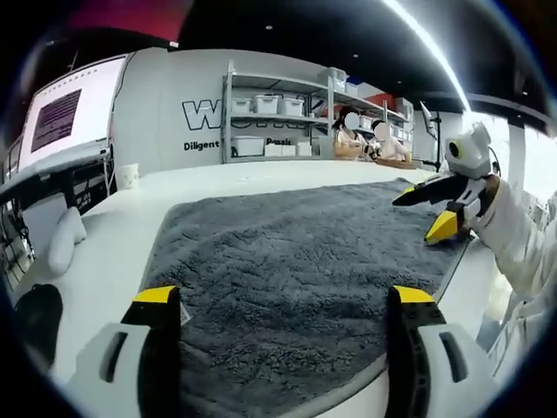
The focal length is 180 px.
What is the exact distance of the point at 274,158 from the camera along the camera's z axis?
246.5cm

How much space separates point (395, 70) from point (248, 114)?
136.52 inches

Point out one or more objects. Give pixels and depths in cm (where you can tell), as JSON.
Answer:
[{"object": "white cup", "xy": [128, 176], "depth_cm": 47.4}, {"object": "towel", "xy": [287, 261], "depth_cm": 15.3}, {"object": "white table", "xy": [104, 252]}]

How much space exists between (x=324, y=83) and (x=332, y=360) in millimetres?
3405

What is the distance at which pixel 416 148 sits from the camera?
14.353 feet

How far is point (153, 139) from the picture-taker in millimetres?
2022

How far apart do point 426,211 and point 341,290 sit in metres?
0.28

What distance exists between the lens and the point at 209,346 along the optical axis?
0.234 feet

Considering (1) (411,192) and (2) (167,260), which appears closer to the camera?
(2) (167,260)

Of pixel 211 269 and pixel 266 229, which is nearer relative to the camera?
pixel 211 269

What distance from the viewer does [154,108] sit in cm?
187.1

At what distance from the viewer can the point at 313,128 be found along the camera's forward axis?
10.175 feet

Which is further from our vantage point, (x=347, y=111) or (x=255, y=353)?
(x=347, y=111)

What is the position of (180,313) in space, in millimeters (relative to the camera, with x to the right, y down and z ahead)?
(-62, 64, 87)

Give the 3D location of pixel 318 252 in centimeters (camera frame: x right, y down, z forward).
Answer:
(3.4, 4.1, 16.5)

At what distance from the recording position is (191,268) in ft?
0.44

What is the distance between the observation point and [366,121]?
2.98 m

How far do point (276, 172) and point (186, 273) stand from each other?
0.57 metres
